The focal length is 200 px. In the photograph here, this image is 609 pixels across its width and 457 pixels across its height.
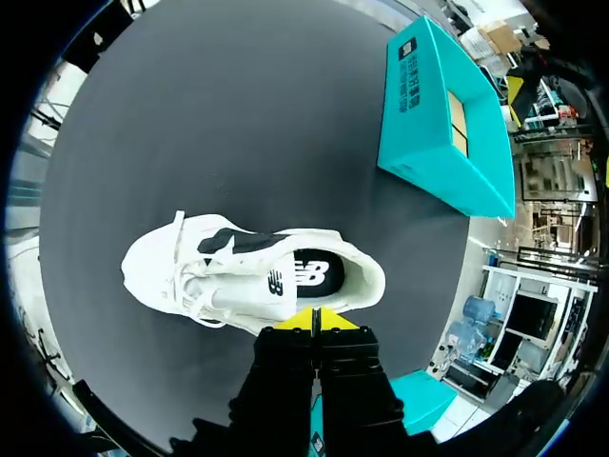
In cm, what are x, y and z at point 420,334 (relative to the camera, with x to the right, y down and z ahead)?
(22.7, 22.3, 36.3)

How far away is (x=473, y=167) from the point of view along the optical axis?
0.180m

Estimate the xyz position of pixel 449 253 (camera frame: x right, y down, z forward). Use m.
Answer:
(0.292, 0.042, 0.374)

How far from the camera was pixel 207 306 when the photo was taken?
0.482 ft

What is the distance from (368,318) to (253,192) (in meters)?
0.261

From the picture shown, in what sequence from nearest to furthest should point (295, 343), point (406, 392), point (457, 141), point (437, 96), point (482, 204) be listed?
1. point (295, 343)
2. point (437, 96)
3. point (482, 204)
4. point (406, 392)
5. point (457, 141)

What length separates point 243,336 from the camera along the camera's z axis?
9.38 inches

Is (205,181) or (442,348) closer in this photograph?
(205,181)

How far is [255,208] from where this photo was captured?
0.773ft

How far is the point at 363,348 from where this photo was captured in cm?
6.8

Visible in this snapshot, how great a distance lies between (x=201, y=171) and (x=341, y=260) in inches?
8.10

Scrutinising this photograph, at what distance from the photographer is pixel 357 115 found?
0.275m

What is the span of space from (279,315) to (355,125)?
11.04 inches

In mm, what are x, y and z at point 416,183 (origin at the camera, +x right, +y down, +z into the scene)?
(169, -88, 307)

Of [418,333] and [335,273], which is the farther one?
[418,333]

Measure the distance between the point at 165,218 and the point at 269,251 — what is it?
0.526ft

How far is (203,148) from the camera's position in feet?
0.674

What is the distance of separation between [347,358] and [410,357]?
42.6cm

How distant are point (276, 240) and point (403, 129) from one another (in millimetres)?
228

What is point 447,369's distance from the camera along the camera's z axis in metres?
1.864

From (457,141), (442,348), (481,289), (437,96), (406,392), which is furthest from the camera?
(481,289)

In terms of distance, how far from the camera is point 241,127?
0.220 meters

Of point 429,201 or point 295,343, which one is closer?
point 295,343
